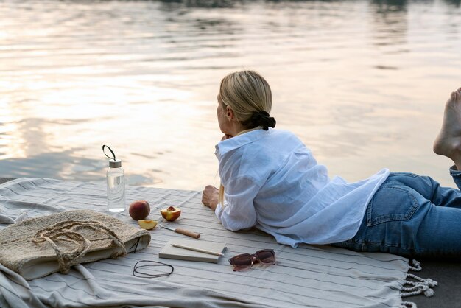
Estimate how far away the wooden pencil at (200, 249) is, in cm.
311.1
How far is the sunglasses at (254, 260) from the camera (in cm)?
301.4
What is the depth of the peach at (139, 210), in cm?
361.5
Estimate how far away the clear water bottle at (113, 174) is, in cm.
380.5
